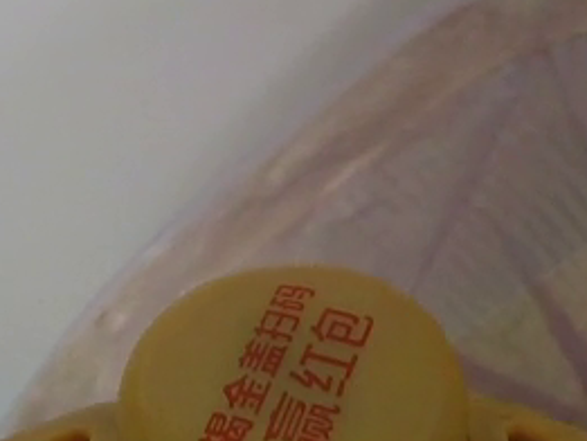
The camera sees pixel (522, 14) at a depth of 0.205m.
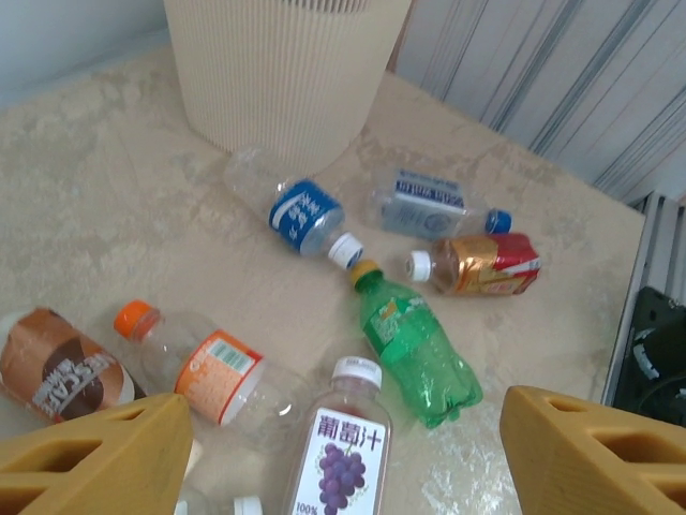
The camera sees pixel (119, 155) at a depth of 0.466m.
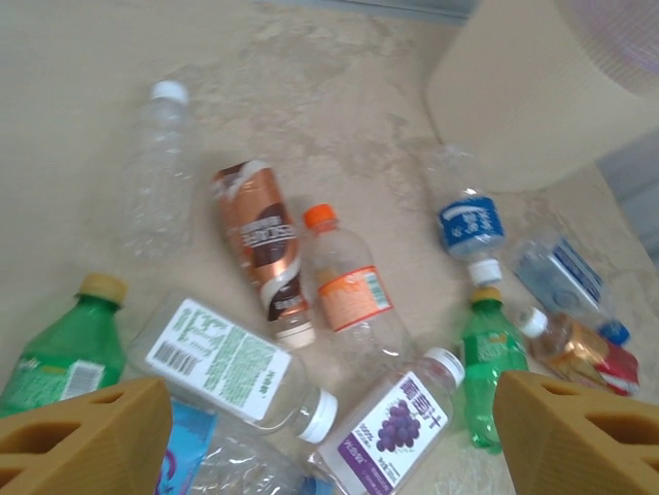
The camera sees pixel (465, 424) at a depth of 0.367m.
